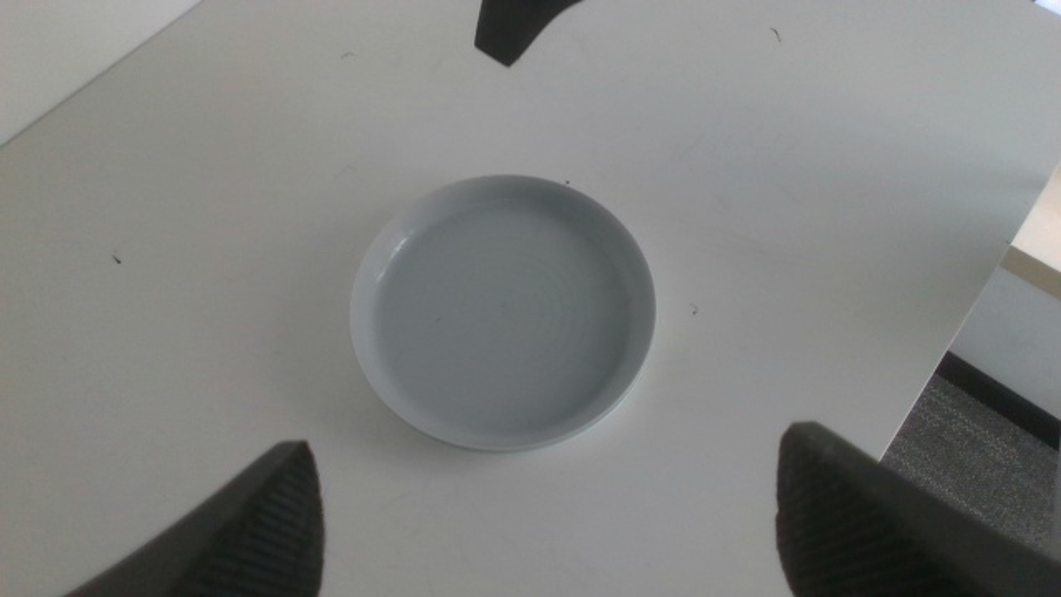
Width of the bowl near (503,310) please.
18.1 centimeters
